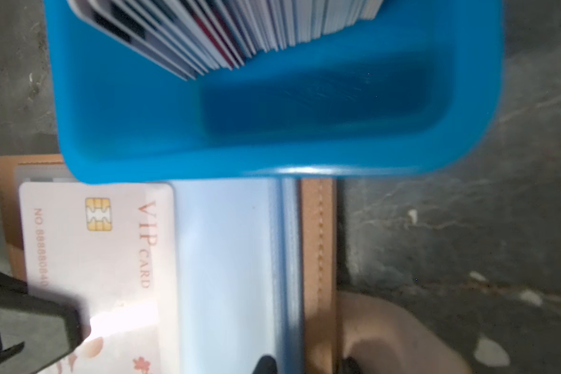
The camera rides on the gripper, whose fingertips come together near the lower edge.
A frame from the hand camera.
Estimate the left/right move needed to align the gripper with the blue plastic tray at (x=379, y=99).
Right by 1.8 centimeters.
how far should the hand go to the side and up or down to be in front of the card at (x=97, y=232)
Left by 8.2 centimeters and up by 2.0 centimeters.
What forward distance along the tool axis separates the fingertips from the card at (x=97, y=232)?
4.0 centimeters.
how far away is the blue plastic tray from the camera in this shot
8.5 centimeters.
